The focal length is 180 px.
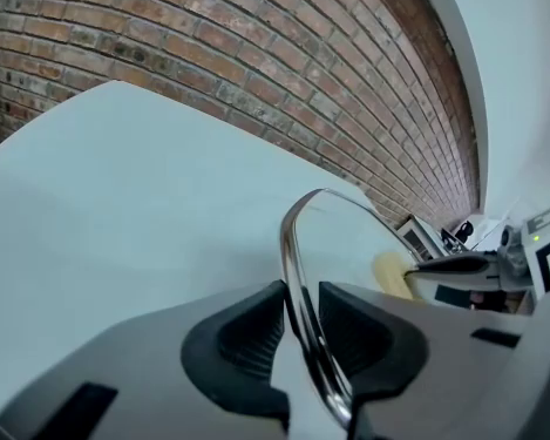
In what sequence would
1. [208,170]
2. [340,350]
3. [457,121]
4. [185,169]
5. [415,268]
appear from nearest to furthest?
[340,350], [415,268], [185,169], [208,170], [457,121]

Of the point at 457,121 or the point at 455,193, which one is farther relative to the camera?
the point at 455,193

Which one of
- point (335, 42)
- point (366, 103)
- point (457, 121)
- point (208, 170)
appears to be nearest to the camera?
point (208, 170)

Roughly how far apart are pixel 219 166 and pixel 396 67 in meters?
0.661

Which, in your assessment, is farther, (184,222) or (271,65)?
(271,65)

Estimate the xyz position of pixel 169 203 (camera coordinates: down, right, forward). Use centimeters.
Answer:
(-1.5, -11.0, 17.4)

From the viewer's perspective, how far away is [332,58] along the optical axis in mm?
366

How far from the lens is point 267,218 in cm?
24.3

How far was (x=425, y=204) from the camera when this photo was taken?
3.605 ft

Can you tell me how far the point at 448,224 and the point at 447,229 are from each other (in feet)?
0.689

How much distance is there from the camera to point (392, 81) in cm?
42.2

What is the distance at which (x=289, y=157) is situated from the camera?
441 millimetres

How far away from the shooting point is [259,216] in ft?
0.781

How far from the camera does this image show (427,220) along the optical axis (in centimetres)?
133.6

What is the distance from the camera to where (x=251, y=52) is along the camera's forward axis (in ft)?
1.118

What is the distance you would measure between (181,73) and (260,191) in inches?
16.16

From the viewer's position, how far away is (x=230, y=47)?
12.79 inches

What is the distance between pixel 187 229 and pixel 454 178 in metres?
1.674

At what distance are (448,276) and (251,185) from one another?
10.77 inches

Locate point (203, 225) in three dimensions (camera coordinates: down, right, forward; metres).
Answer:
(0.007, -0.074, 0.182)

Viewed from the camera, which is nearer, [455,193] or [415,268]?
[415,268]

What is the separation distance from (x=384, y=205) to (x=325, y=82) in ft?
2.728

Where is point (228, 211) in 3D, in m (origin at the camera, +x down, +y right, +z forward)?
(-0.009, -0.057, 0.214)
